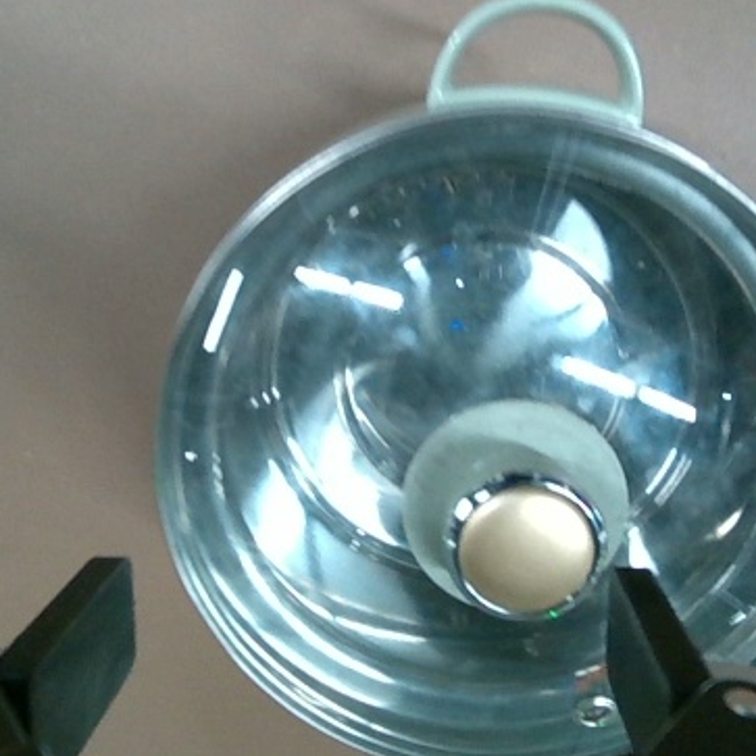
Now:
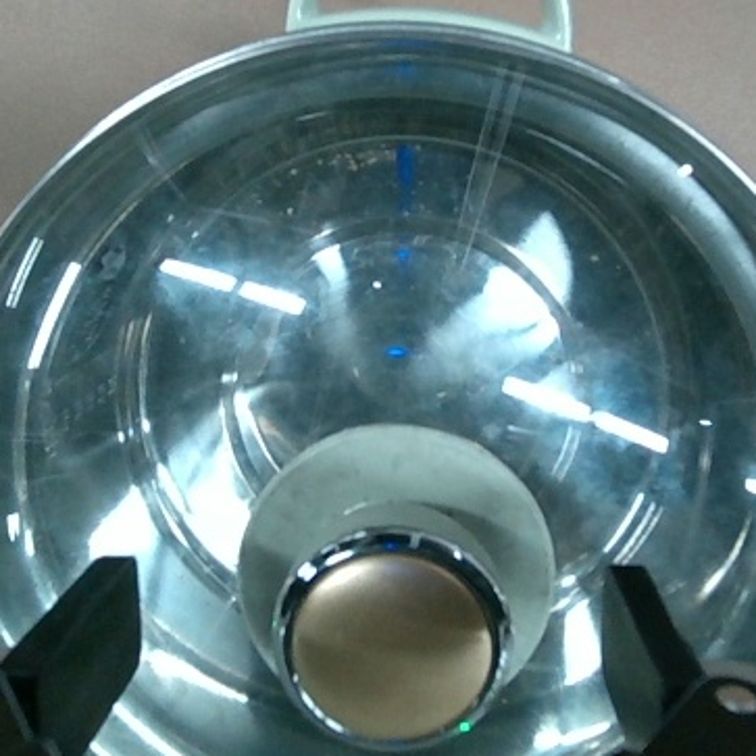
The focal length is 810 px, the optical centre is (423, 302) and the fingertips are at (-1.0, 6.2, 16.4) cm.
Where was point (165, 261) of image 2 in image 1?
[296, 268]
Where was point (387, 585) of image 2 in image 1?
[523, 510]
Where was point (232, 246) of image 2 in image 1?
[346, 255]
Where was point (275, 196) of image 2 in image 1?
[384, 212]
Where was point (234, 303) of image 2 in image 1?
[352, 297]
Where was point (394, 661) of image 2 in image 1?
[530, 560]
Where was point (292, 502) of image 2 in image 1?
[445, 455]
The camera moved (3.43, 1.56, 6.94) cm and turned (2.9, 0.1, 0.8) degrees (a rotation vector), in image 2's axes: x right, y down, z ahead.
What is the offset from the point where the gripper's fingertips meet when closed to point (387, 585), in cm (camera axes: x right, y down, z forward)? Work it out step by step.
Same point in image 1: (523, 510)
Lens distortion: small
With the camera's turn undone = (523, 510) rotated by (-2.9, -0.1, -0.8) degrees = (526, 553)
Disparity in x = 526 − 387 = 139 px
Pixels from centre = 526 − 423 = 103 px
Depth = (focal length × move right − pixels from centre × move ahead) ÷ disparity = (810 × 3.43 − 103 × 6.94) ÷ 139 = (2778.3 − 714.82) ÷ 139 = 2063.48 ÷ 139 = 14.8 cm
Right of the camera = (x − centre x) × depth ÷ focal length = (387 − 423) × 14.8 ÷ 810 = -0.7 cm
Down from the camera = (y − centre y) × depth ÷ focal length = (585 − 302) × 14.8 ÷ 810 = 5.2 cm
Offset = (right, down, depth) − fingertips = (-0.7, 5.2, 14.8) − (-1.0, 6.2, 16.4) = (0.3, -1.0, -1.6) cm
Between the fingers? maybe
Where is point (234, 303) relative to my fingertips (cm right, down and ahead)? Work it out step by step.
Same point in image 1: (352, 297)
Lens distortion: small
With the camera's turn undone = (352, 297) rotated by (-2.9, -0.1, -0.8) degrees = (351, 339)
Disparity in x = 351 − 234 = 117 px
Pixels from centre = 351 − 423 = -72 px
Depth = (focal length × move right − pixels from centre × move ahead) ÷ disparity = (810 × 3.43 − (-72) × 6.94) ÷ 117 = (2778.3 − (-499.68)) ÷ 117 = 3277.98 ÷ 117 = 28.0 cm
Right of the camera = (x − centre x) × depth ÷ focal length = (234 − 423) × 28.0 ÷ 810 = -6.5 cm
Down from the camera = (y − centre y) × depth ÷ focal length = (303 − 302) × 28.0 ÷ 810 = 0.0 cm
Offset = (right, down, depth) − fingertips = (-6.5, 0.0, 28.0) − (-1.0, 6.2, 16.4) = (-5.5, -6.2, 11.6) cm
Between the fingers? no
